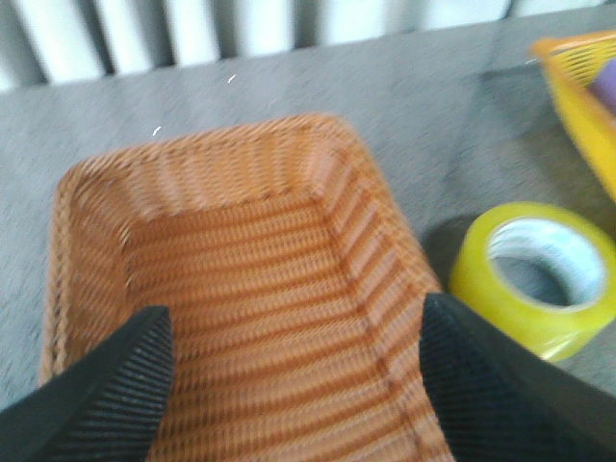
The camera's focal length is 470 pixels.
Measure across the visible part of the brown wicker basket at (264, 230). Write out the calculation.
True size ≈ 25.2 cm
Opposite edges: (48, 289), (437, 288)
Apparent size = √((437 - 48)² + (289 - 288)²) = 389 px
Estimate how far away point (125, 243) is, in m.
0.40
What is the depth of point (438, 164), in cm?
48.1
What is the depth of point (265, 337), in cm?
34.3
